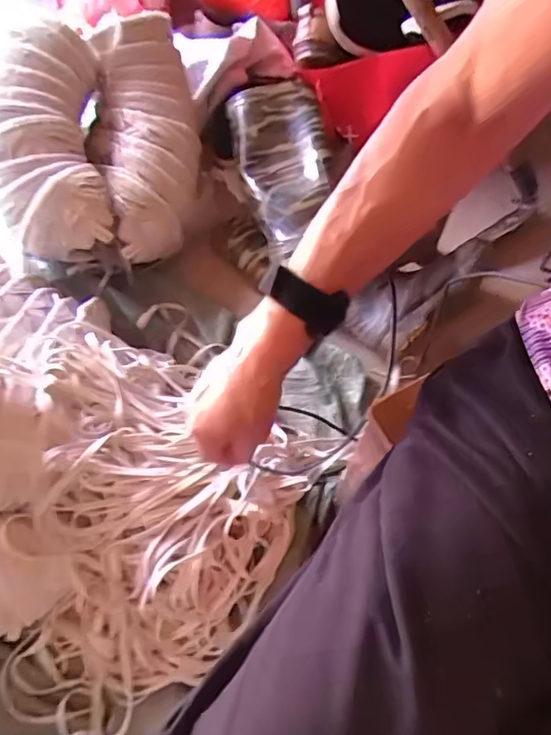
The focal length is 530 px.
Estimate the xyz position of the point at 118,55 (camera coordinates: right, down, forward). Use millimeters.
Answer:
(-214, -426, 738)

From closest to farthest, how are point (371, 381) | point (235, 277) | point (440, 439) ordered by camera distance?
point (440, 439)
point (371, 381)
point (235, 277)

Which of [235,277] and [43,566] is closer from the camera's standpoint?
[43,566]

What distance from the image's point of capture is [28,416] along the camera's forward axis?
1.693 ft

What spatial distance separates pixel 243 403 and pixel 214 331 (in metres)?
0.47

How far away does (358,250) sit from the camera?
325 mm

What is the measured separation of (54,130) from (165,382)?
378 millimetres

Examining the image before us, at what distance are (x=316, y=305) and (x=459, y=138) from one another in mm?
127

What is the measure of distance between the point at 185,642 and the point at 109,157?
0.65 metres

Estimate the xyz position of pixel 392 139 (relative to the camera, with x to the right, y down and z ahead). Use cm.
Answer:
(6.6, -12.7, 29.9)

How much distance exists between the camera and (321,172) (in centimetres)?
80.4

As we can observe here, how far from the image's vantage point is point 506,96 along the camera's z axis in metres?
0.25

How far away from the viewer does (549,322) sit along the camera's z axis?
0.981 ft

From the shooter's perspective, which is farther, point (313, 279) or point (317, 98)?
point (317, 98)

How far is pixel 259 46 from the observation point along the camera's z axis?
0.89 m

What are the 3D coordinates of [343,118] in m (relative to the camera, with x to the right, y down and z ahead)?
(0.111, -0.404, 0.870)

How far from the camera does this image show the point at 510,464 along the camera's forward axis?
264 millimetres

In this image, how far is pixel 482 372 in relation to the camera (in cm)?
32.0

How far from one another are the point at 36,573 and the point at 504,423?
48.2 cm

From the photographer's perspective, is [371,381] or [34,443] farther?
[371,381]

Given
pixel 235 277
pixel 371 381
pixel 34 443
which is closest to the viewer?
pixel 34 443

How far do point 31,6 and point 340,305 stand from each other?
1.09m

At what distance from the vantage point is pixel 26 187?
2.250 ft
